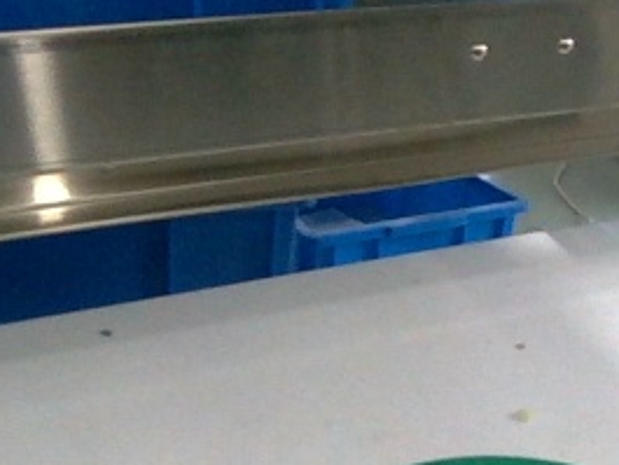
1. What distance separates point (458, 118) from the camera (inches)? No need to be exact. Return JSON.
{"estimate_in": 21}
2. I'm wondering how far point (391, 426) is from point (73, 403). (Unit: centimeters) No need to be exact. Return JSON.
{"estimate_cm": 17}
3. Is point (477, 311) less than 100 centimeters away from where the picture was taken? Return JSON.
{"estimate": true}
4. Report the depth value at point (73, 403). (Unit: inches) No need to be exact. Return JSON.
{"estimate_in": 19}
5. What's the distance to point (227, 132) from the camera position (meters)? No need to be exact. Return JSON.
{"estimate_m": 0.48}
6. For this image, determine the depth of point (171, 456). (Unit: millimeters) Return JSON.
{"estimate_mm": 452}
